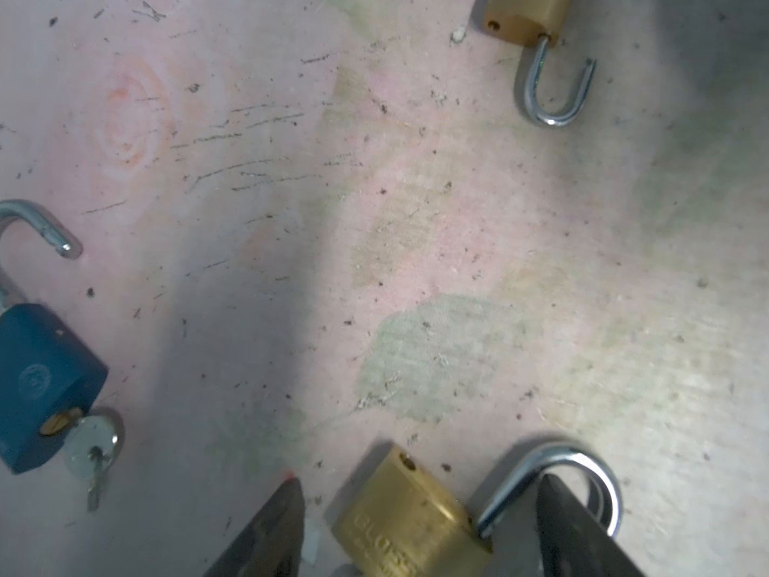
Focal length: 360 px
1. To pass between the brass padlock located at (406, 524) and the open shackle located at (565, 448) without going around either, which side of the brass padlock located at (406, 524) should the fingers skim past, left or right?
right
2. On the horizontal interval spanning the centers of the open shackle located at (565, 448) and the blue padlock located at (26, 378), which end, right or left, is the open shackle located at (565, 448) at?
right
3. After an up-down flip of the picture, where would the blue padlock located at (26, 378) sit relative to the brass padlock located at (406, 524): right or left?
left
